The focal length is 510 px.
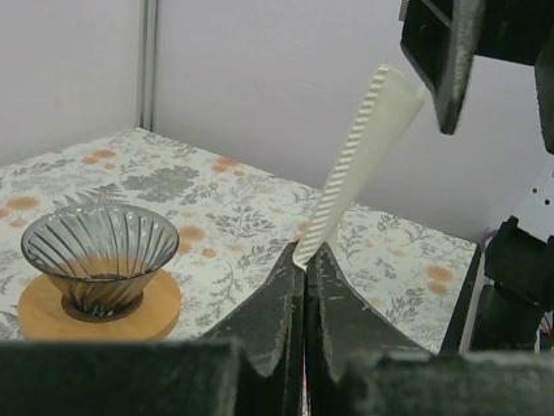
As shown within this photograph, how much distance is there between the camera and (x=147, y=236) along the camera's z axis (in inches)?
17.08

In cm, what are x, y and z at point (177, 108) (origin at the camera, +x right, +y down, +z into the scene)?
(-20.5, -20.6, 106.9)

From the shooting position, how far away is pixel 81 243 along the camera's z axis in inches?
16.78

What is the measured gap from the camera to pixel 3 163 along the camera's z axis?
0.843m

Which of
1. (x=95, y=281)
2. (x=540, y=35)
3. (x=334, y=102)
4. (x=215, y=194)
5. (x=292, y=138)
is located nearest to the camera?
(x=540, y=35)

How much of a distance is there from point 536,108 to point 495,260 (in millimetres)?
347

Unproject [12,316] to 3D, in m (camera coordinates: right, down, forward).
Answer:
(-0.266, 0.109, 0.536)

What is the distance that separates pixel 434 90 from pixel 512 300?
0.449 m

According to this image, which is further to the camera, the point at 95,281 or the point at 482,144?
the point at 482,144

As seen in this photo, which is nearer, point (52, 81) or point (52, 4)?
point (52, 4)

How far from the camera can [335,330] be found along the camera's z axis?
0.274 feet

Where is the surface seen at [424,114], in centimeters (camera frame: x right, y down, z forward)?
(25.0, -15.9, 84.5)

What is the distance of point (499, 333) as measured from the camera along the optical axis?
56.7 cm

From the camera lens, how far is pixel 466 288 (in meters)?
0.689

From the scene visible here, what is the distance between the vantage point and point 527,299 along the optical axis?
1.750ft

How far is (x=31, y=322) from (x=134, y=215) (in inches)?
4.33

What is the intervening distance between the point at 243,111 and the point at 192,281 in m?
0.464

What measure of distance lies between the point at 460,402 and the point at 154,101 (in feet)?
3.664

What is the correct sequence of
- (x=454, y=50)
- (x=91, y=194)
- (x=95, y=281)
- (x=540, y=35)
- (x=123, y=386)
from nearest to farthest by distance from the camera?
(x=123, y=386) → (x=454, y=50) → (x=540, y=35) → (x=95, y=281) → (x=91, y=194)

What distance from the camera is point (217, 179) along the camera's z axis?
896mm

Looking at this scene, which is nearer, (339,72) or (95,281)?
(95,281)

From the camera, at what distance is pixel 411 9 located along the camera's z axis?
206mm

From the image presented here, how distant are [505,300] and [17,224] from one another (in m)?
0.610
